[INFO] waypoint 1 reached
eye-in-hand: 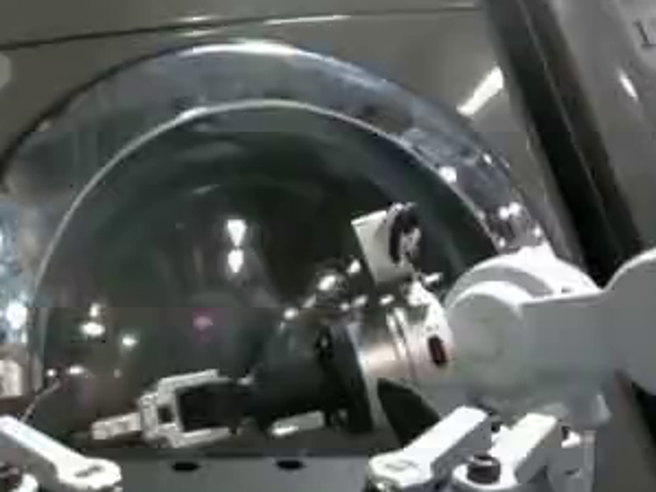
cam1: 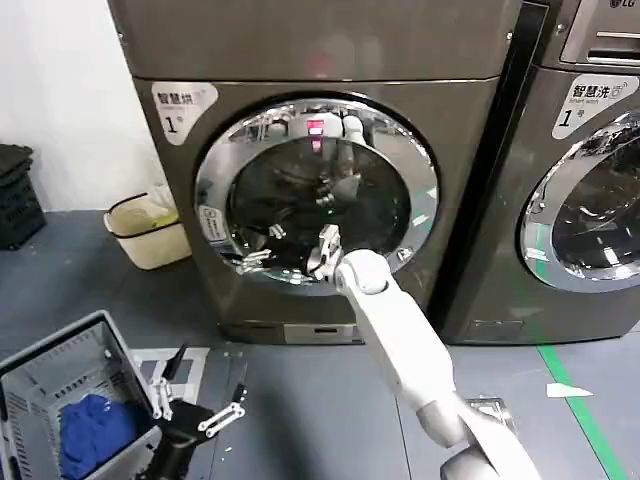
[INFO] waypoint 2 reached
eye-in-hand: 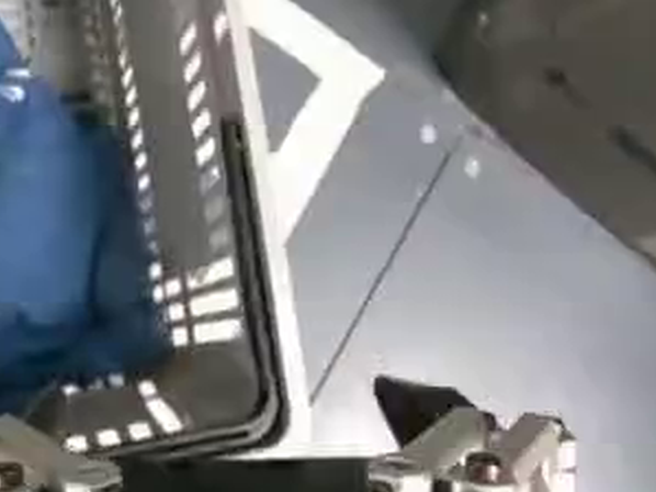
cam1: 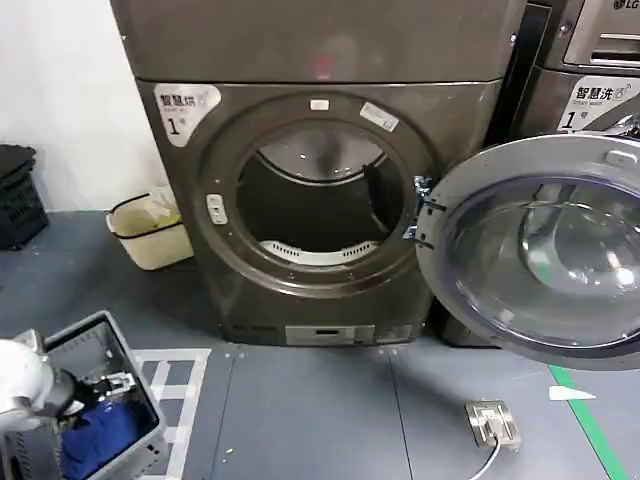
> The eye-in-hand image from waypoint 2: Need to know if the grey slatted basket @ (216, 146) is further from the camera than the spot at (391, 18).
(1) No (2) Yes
(1) No
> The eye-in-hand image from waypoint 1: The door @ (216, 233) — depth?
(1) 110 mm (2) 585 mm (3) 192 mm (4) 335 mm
(2) 585 mm
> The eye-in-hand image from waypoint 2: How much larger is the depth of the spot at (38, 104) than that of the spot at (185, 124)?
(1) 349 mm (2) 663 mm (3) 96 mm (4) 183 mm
(3) 96 mm
